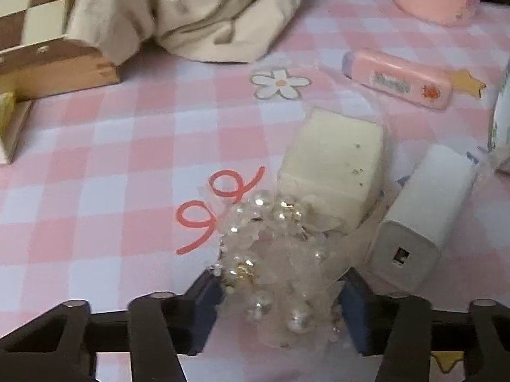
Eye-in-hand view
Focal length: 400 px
Find the depth of the chessboard box. (Unit: cm) Roughly is fine.
around 22 centimetres
Which is nearer to the camera, would you say: the pink tube or the cream block?
the cream block
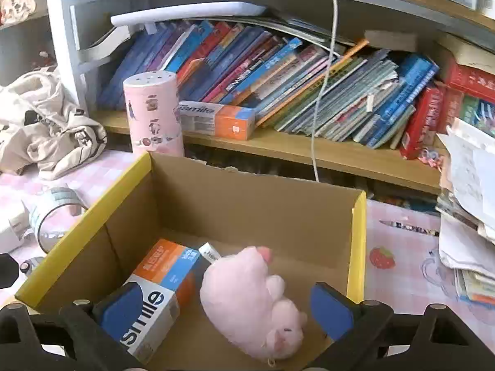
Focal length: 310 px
Find the depth of the orange-and-white carton. (Unit: cm) Roughly is fine.
around 29 centimetres
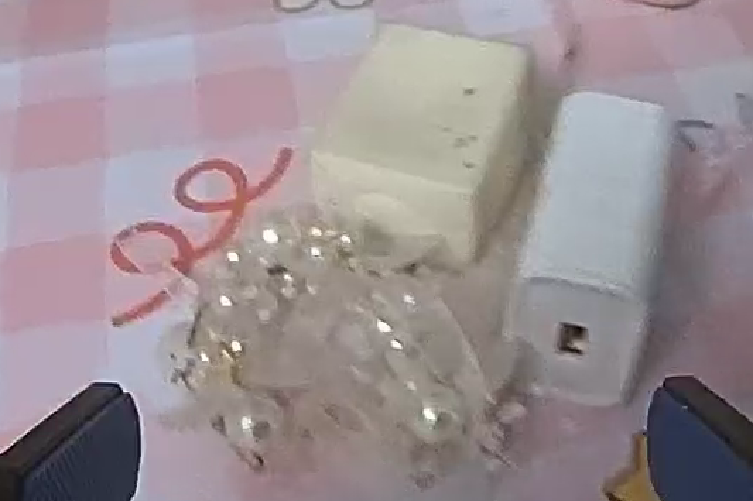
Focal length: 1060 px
Find the depth of the white charger. (Unit: cm) Roughly is fine.
around 20 centimetres
